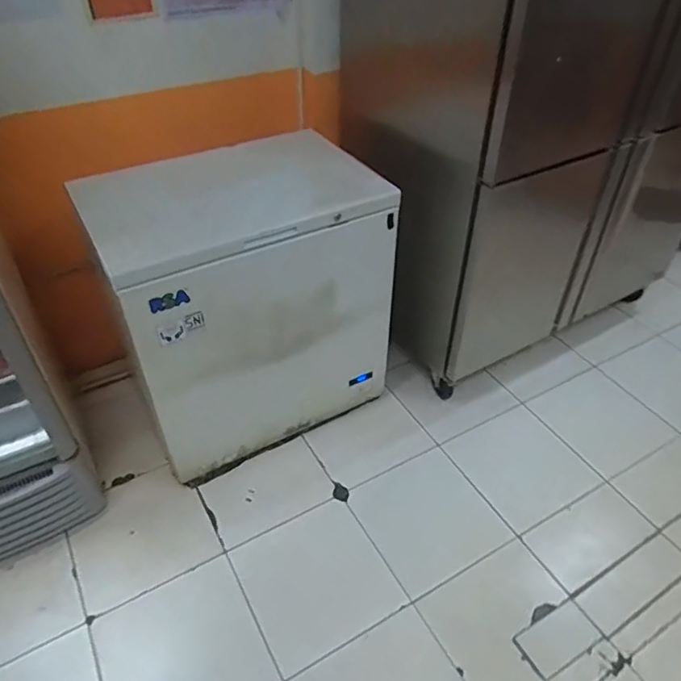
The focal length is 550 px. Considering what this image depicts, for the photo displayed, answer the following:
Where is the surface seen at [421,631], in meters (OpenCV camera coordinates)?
(0.219, 0.785, 1.494)

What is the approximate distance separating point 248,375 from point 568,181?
1.083 meters

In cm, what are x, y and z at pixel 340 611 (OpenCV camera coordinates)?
(0.1, 75.6, 154.6)

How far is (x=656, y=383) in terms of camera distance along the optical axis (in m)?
2.140

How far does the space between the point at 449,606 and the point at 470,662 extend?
14.7 cm

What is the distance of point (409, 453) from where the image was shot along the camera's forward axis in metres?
1.898

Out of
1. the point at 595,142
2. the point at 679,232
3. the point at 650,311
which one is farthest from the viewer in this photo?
the point at 650,311

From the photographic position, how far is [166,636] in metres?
1.489

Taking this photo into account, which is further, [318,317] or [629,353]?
[629,353]

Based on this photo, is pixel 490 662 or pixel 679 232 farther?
pixel 679 232

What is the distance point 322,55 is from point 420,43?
0.373m

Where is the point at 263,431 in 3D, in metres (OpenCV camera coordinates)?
(-0.253, 0.298, 1.814)

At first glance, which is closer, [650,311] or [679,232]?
[679,232]

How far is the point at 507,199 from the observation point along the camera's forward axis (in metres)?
1.497

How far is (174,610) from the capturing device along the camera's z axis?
60.31 inches

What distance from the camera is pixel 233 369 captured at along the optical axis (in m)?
1.619

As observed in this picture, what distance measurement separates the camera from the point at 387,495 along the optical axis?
179.1cm

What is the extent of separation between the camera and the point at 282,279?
1.511 metres

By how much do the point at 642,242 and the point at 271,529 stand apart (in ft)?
5.876

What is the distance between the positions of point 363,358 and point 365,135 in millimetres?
874

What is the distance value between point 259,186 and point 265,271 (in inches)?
11.63

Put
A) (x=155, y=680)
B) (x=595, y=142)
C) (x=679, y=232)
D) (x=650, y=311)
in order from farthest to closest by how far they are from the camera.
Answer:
(x=650, y=311) → (x=679, y=232) → (x=595, y=142) → (x=155, y=680)

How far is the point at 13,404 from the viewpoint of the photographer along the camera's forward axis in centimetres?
140.9
